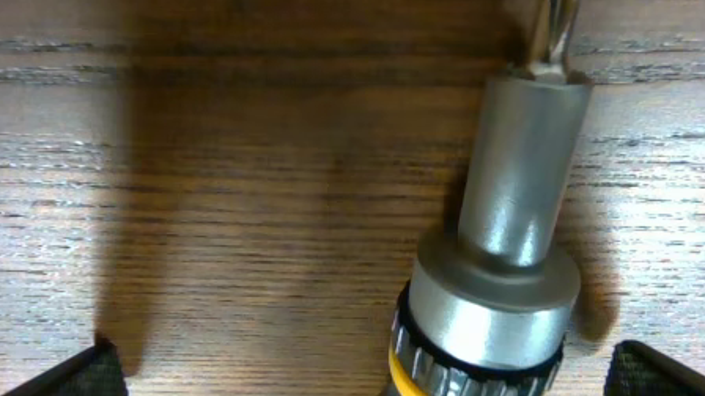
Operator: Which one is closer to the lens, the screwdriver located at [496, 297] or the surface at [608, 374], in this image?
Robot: screwdriver located at [496, 297]
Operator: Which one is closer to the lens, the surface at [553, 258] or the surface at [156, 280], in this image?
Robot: surface at [553, 258]
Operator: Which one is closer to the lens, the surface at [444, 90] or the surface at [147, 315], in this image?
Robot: surface at [444, 90]
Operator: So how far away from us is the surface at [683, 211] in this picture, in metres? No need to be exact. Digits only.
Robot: 0.08
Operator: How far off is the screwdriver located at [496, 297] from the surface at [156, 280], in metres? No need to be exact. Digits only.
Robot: 0.06
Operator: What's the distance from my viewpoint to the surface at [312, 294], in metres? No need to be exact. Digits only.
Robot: 0.09
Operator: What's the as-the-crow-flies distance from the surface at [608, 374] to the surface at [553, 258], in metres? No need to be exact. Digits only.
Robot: 0.04
